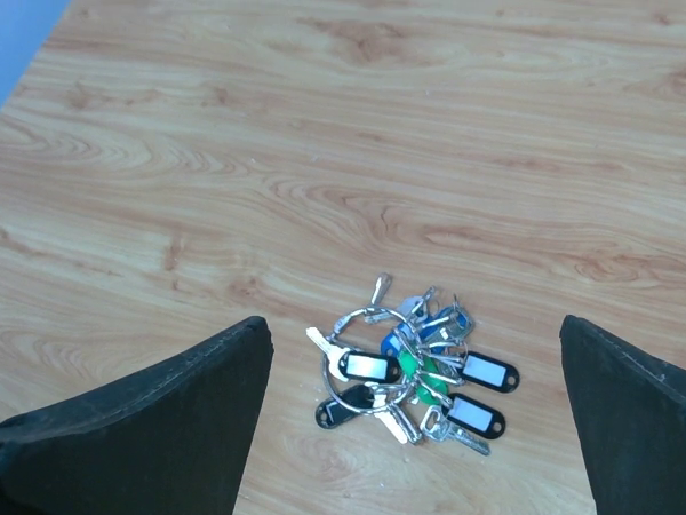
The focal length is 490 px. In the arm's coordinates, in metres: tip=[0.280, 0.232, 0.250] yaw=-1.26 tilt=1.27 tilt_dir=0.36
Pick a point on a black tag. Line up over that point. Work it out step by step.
Black tag: pixel (476, 416)
Going straight down, the gripper lands at: (469, 411)
Offset right in the picture ≈ 0.004 m
Offset up in the picture ≈ -0.002 m
Picture right, in the arm's axes = (cos(yaw), sin(yaw)) = (cos(-1.26), sin(-1.26)) = (0.306, -0.952)
Picture up, in the arm's axes = (-sin(yaw), cos(yaw)) = (0.952, 0.306)
Move = offset right × picture right + offset up × picture up = 0.004 × (0.306, -0.952) + (-0.002) × (0.952, 0.306) = (-0.001, -0.004) m
Goal = tip + move = (0.280, 0.232) + (-0.001, -0.004) = (0.279, 0.228) m
Distance to move = √((-0.001)² + (-0.004)²) = 0.004 m
Lined up before the move (within 0.02 m)? 0.004 < 0.02, so yes
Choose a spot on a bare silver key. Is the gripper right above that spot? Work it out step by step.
Bare silver key: pixel (439, 429)
Going straight down, the gripper lands at: (469, 411)
Offset right in the picture ≈ -0.023 m
Offset up in the picture ≈ -0.012 m
Picture right, in the arm's axes = (cos(yaw), sin(yaw)) = (cos(-1.26), sin(-1.26)) = (0.306, -0.952)
Picture up, in the arm's axes = (-sin(yaw), cos(yaw)) = (0.952, 0.306)
Move = offset right × picture right + offset up × picture up = -0.023 × (0.306, -0.952) + (-0.012) × (0.952, 0.306) = (-0.018, 0.018) m
Goal = tip + move = (0.280, 0.232) + (-0.018, 0.018) = (0.262, 0.250) m
Distance to move = √((-0.018)² + 0.018²) = 0.025 m
Lined up (within 0.02 m)? 0.025 ≥ 0.02, so no
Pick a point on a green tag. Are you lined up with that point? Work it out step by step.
Green tag: pixel (408, 363)
Going straight down, the gripper lands at: (469, 411)
Offset right in the picture ≈ -0.044 m
Offset up in the picture ≈ 0.036 m
Picture right, in the arm's axes = (cos(yaw), sin(yaw)) = (cos(-1.26), sin(-1.26)) = (0.306, -0.952)
Picture up, in the arm's axes = (-sin(yaw), cos(yaw)) = (0.952, 0.306)
Move = offset right × picture right + offset up × picture up = -0.044 × (0.306, -0.952) + 0.036 × (0.952, 0.306) = (0.021, 0.053) m
Goal = tip + move = (0.280, 0.232) + (0.021, 0.053) = (0.301, 0.285) m
Distance to move = √(0.021² + 0.053²) = 0.057 m
Lined up (within 0.02 m)? 0.057 ≥ 0.02, so no
